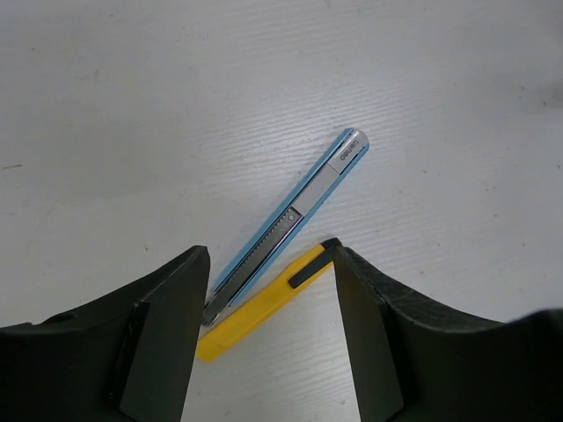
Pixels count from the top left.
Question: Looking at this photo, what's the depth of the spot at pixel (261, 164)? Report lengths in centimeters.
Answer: 20.0

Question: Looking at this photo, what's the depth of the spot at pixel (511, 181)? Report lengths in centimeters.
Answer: 22.6

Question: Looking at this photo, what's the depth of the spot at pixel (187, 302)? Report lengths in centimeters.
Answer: 11.5

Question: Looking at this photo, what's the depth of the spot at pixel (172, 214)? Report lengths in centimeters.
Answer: 19.1

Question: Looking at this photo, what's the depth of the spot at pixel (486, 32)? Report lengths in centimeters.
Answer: 22.9

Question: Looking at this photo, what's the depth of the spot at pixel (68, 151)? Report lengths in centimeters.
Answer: 18.4

